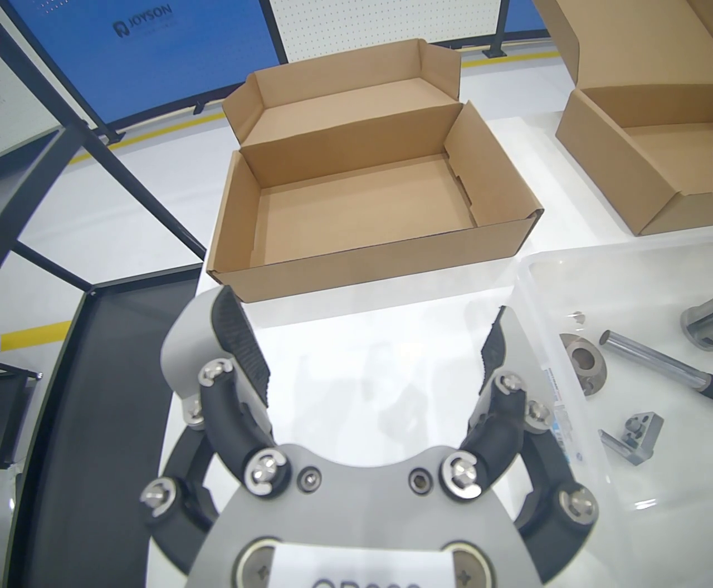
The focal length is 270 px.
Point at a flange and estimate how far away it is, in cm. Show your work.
Location: (585, 359)
Edge pixels: (577, 335), (599, 390)
Apparent size = sqrt((599 - 577)^2 + (390 - 335)^2) = 59 px
Real size ≈ 4.8 cm
Depth = focal length * real size / apparent size = 270 * 4.8 / 59 = 22.0 cm
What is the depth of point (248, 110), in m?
0.413
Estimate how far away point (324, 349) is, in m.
0.276
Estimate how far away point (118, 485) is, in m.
0.328
